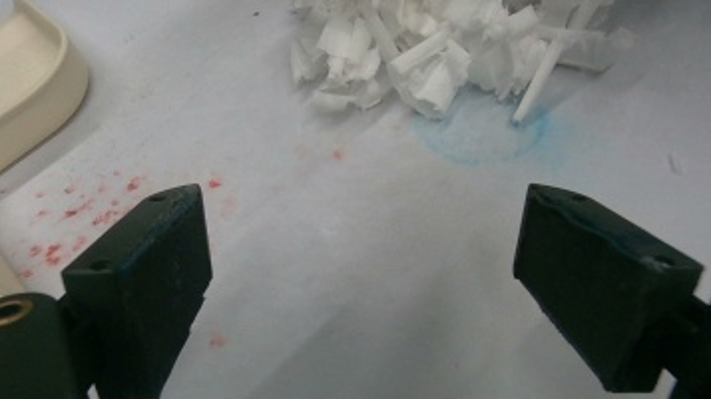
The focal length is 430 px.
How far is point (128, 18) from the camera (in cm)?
21.4
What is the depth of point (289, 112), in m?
0.17
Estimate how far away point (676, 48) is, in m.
0.16
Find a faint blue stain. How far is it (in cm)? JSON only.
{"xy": [473, 138], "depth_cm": 15.0}
